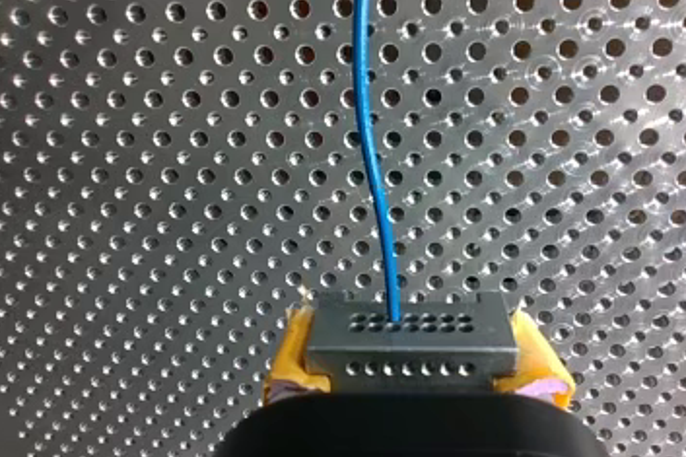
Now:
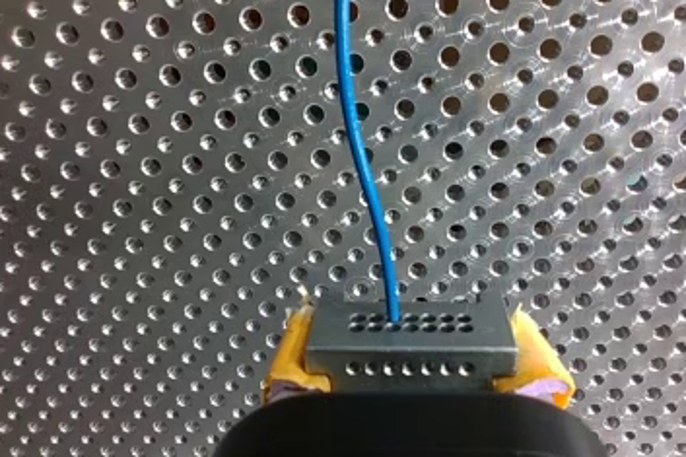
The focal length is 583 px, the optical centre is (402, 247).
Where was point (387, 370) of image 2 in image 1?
moved
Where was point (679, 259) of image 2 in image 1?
[672, 287]
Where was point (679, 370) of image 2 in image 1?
[666, 383]
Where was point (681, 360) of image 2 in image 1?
[668, 375]
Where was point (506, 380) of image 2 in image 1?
on the gripper
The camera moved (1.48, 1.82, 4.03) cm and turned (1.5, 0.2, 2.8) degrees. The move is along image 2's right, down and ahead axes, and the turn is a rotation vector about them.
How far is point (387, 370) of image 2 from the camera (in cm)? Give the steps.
In image 1: it moved, so can't triangulate
Estimated depth ≈ 11.1 cm
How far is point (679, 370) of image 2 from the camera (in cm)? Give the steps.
In image 1: (666, 383)
Lens distortion: small
Corrected for the turn = (666, 383) rotated by (-1.5, -0.2, -2.8) degrees = (672, 386)
Shift in y = 386 - 370 = 16 px
Pixels from centre = 386 - 247 = 139 px
Depth = (focal length · move down - pixels from centre · move ahead) / shift = (583 · 1.82 - 139 · 4.03) / 16 = (1061.06 - 560.17) / 16 = 500.89 / 16 = 31.3 cm
